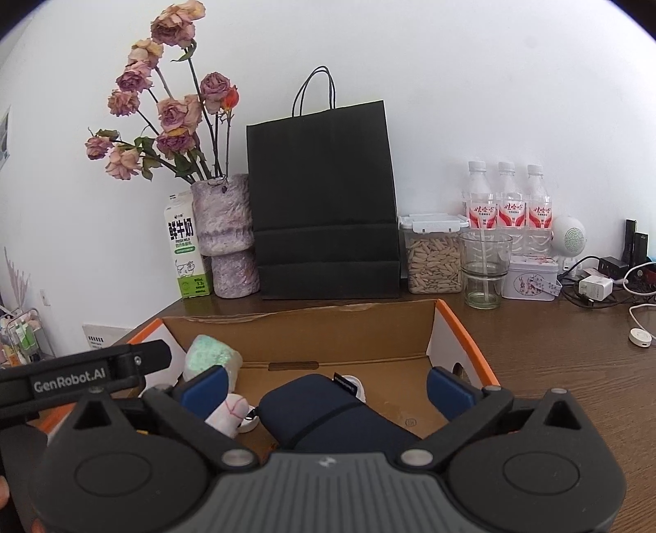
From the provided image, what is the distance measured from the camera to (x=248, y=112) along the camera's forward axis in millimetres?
555

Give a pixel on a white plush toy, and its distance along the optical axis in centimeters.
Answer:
[230,412], 20.6 centimeters

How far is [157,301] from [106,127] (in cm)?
58.3

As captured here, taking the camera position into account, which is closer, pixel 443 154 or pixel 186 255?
pixel 443 154

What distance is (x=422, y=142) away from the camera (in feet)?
1.66

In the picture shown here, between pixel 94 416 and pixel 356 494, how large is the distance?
0.08m

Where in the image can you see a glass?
[483,271]

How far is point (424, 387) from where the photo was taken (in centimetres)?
28.0

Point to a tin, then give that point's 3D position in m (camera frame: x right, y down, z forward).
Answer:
(530, 279), at (0.329, -0.028, 0.419)

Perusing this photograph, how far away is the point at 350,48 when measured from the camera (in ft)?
1.51

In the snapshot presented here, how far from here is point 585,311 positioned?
35.8cm

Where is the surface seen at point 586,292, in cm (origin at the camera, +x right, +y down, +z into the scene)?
(45.1, -0.6, 39.3)

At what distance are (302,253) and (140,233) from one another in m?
0.54

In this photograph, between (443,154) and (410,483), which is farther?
(443,154)

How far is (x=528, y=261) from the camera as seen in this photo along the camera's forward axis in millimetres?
422

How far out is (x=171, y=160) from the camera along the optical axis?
1.808 feet

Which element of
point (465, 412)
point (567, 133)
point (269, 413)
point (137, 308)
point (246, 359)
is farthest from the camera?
point (137, 308)

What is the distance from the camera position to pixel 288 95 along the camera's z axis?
0.53 m

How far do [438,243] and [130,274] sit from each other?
852mm

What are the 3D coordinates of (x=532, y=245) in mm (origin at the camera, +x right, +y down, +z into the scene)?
(384, -95, 477)

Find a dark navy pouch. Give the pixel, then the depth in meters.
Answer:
[328, 414], 0.195 meters
